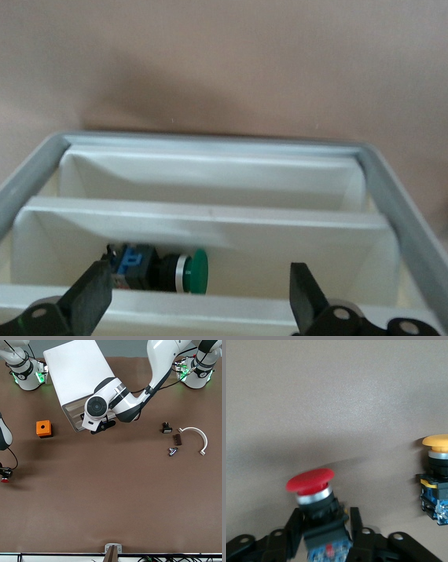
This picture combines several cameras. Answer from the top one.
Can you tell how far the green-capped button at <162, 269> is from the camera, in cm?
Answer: About 22.1 cm from the camera.
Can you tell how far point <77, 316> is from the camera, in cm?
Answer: That's 11.6 cm.
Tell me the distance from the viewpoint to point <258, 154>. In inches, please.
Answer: Roughly 10.2 in.
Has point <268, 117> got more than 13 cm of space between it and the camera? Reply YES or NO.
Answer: YES.
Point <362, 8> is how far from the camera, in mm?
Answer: About 203 mm from the camera.
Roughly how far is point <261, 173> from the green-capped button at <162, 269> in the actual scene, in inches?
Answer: I'd say 4.4 in.
